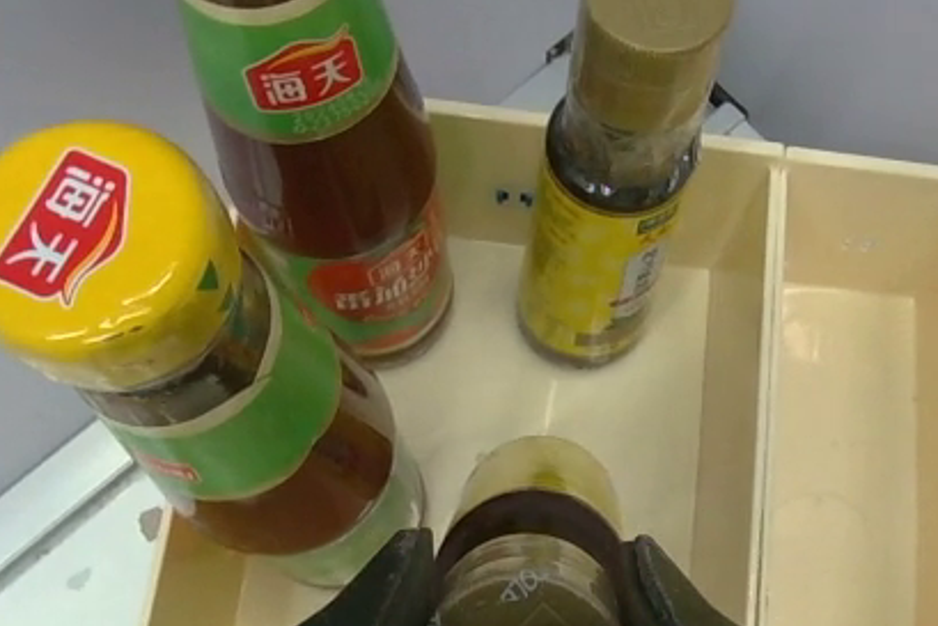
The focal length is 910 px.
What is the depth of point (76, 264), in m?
0.107
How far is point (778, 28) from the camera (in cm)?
34.3
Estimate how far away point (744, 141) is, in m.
0.251
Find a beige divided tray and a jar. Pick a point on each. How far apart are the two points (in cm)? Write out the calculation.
Beige divided tray: at (817, 429), depth ≈ 30.9 cm
Jar: at (102, 264), depth ≈ 10.7 cm
Gap across the image ≈ 14.9 cm
Depth gap = 30.9 − 10.7 = 20.2 cm
Straight-line distance = √(gap across the image² + depth gap²) = √(14.9² + 20.2²) = 25.1 cm
